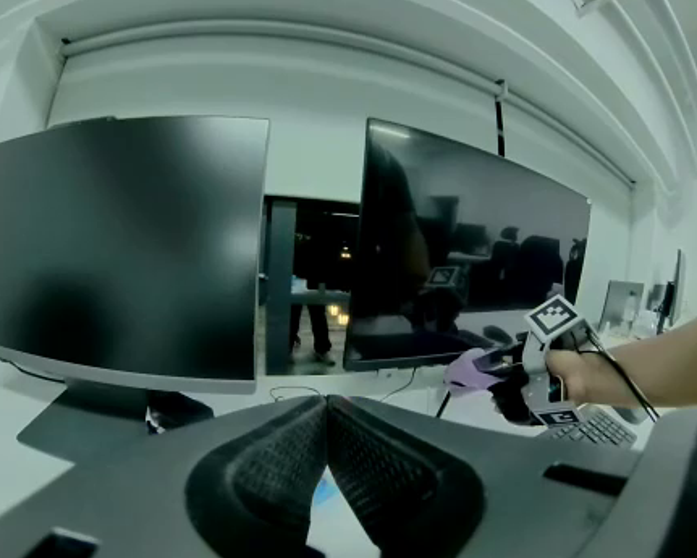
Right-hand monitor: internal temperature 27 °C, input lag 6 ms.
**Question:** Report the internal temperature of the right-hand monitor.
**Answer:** The internal temperature of the right-hand monitor is 27 °C.

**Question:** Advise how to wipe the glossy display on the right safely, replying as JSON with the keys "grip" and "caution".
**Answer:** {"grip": "steady the frame by its edge while wiping", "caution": "use a soft dry material and avoid pressing on the panel"}

**Question:** Tell me how far into the scene the point @ 471,371 sits, measured from the camera. Roughly is fine.
**Answer:** 348 millimeters

**Question:** Depth ordering question: the surface at 291,450 in front of the surface at 351,117 relative to the camera?
**Answer:** Yes

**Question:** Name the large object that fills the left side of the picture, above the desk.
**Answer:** It is a computer monitor on a stand.

**Question:** From the camera's point of view, is the surface at 112,243 or the surface at 508,194 farther away?
**Answer:** The surface at 508,194

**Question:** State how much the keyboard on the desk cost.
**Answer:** I can't tell what the keyboard cost from the photo.

